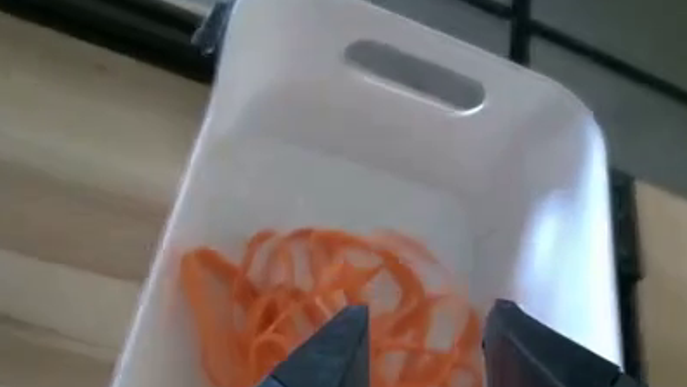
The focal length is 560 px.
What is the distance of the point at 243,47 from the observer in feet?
0.63

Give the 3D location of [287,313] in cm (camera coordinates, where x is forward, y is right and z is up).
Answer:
(21.4, -2.1, -4.6)

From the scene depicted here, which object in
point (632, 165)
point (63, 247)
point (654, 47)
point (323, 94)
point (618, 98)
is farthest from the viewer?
point (654, 47)

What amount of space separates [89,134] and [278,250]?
8.8cm

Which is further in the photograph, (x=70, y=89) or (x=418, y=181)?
(x=418, y=181)

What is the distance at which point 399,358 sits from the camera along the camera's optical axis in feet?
0.72

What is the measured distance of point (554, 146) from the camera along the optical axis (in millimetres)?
223

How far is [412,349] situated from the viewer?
8.73 inches

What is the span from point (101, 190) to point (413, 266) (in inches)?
5.08

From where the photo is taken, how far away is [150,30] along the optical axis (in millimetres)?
245

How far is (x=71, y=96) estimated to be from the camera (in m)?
0.24

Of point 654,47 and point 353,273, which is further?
point 654,47

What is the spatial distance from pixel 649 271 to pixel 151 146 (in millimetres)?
257

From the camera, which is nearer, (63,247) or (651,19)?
(63,247)

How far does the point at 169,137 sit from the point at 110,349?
89mm

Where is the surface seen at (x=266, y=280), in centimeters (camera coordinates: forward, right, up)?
(22.0, -3.0, -3.4)

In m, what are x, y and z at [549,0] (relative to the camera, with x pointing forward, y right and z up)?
(1.928, 0.711, 0.661)

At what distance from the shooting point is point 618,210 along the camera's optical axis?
0.904ft

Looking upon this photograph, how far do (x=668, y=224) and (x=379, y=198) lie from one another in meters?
0.18

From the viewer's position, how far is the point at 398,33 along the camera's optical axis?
208 mm

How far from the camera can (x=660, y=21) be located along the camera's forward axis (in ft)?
6.97

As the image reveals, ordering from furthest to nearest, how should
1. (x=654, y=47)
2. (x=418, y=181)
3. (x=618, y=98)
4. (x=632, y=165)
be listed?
(x=654, y=47) → (x=618, y=98) → (x=632, y=165) → (x=418, y=181)

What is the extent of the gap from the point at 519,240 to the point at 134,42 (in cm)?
18.5
